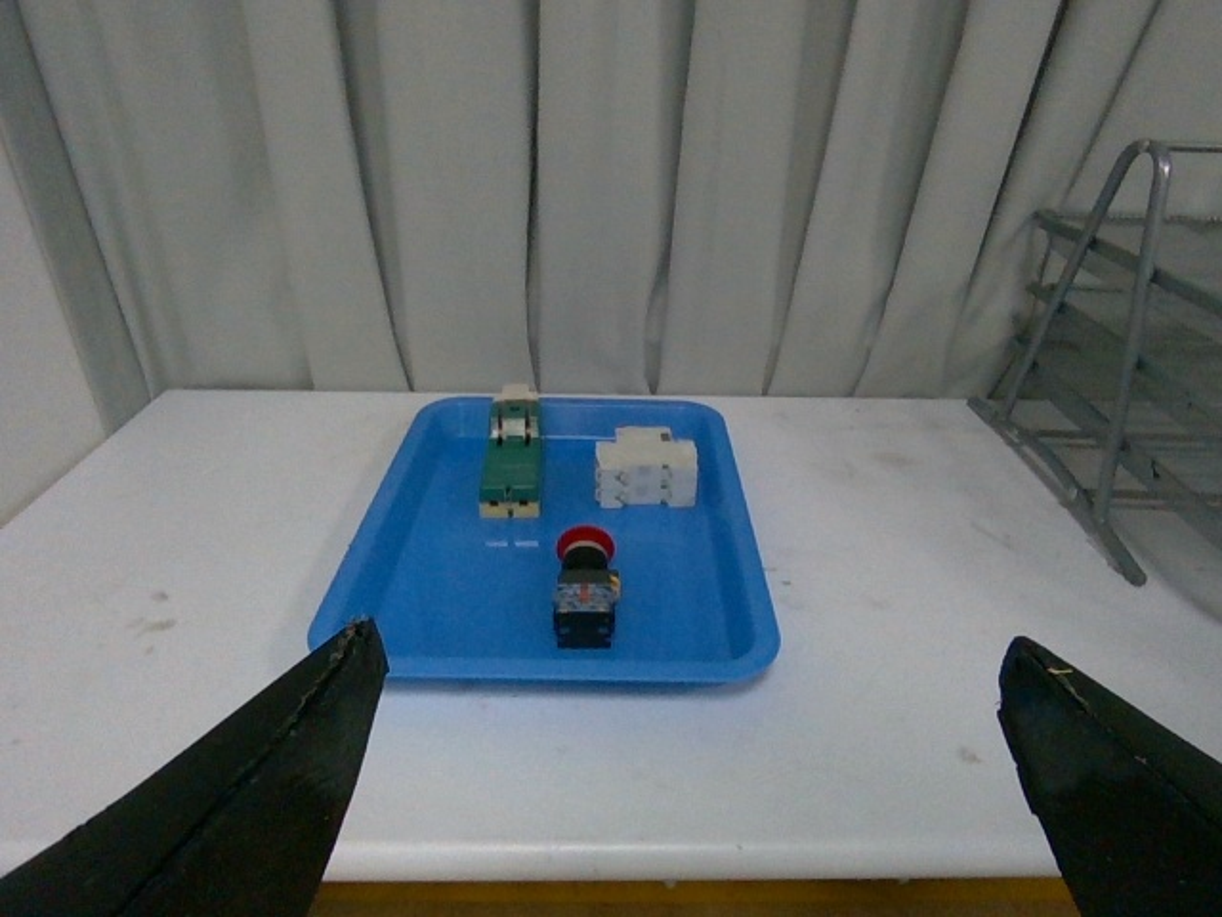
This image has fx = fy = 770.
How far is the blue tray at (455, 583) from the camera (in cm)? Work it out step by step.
Physical size ~ 26.8 cm
Edge pixels: (355, 537), (754, 542)
Apparent size = sqrt((754 - 355)**2 + (542 - 537)**2) = 399 px
Distance from the camera = focal length * physical size / apparent size = 770 * 26.8 / 399 = 51.7 cm
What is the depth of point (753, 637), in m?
0.442
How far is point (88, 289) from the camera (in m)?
0.669
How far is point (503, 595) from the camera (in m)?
0.510
